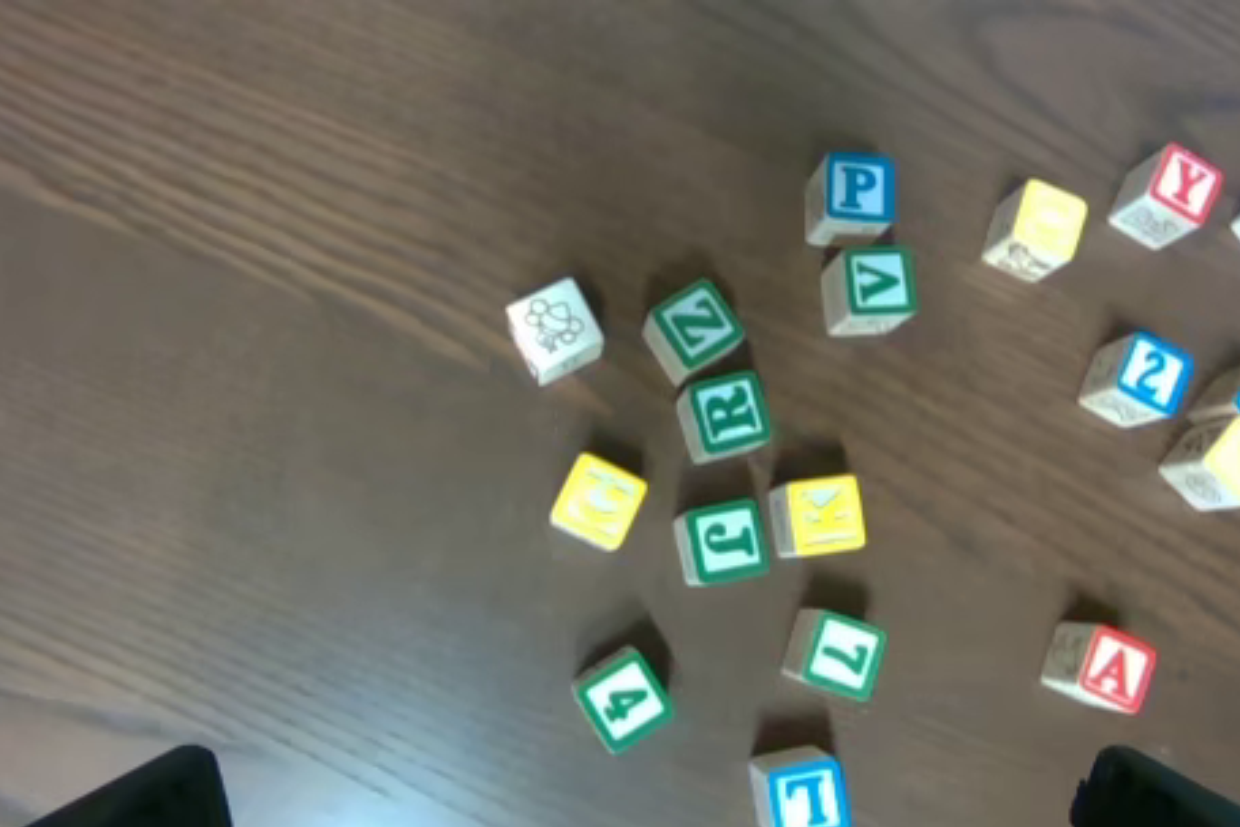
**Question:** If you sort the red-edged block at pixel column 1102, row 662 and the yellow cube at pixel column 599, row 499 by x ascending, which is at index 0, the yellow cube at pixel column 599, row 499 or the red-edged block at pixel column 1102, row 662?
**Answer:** the yellow cube

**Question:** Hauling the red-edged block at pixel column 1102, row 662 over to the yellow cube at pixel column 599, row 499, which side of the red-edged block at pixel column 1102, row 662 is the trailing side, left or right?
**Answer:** right

